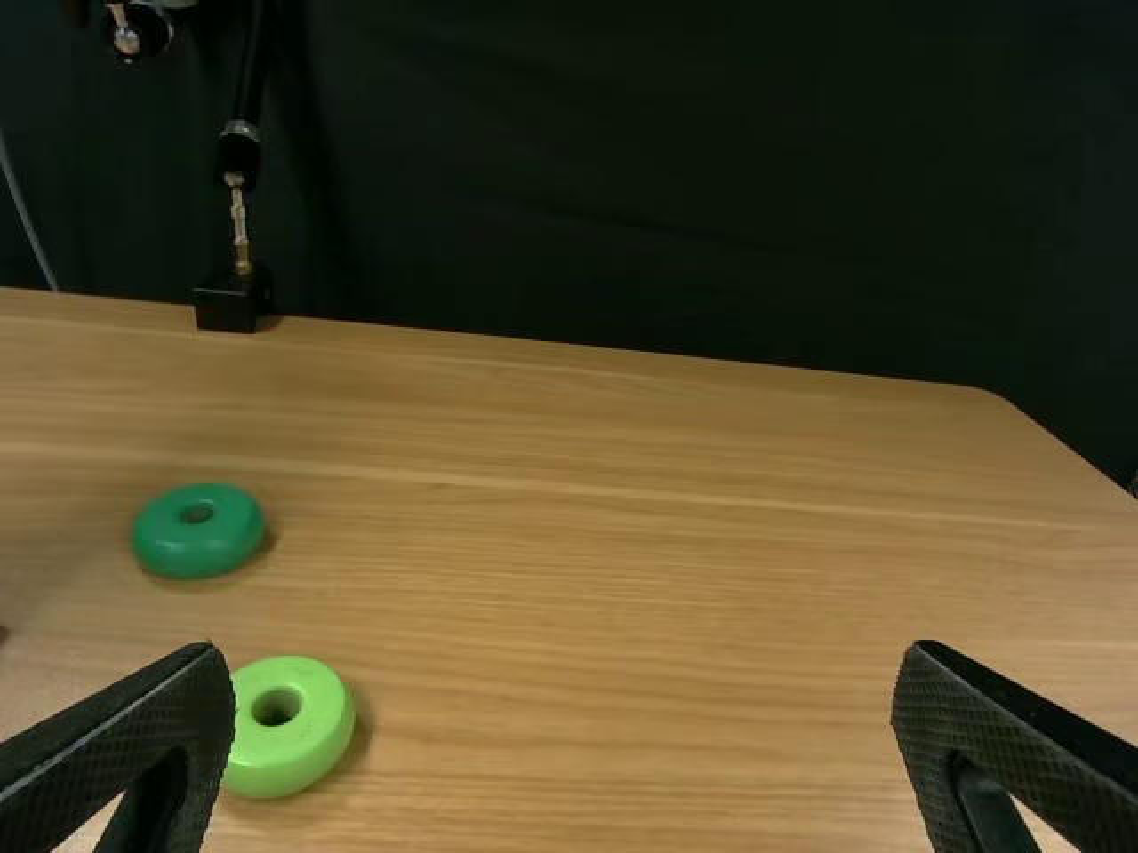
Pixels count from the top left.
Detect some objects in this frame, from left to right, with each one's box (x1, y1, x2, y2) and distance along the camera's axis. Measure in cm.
1. dark green ring: [132, 483, 267, 579], 32.5 cm
2. light green ring: [222, 656, 356, 798], 22.9 cm

